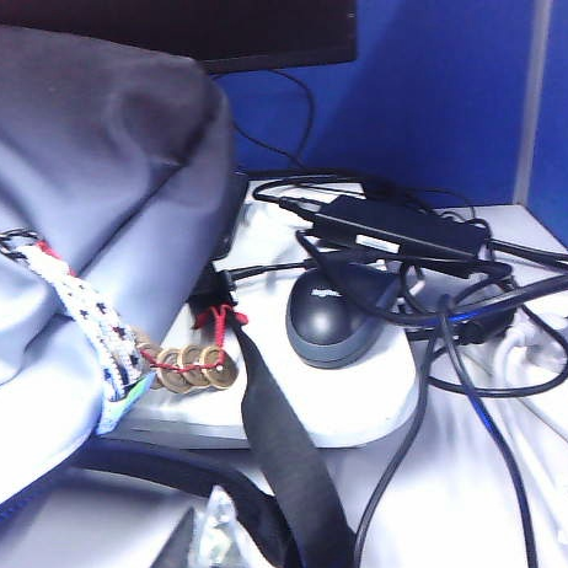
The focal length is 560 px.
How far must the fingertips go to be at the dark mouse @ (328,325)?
24.2cm.
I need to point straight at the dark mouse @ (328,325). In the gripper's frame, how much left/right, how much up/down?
Right by 4.8cm, then down by 10.8cm.
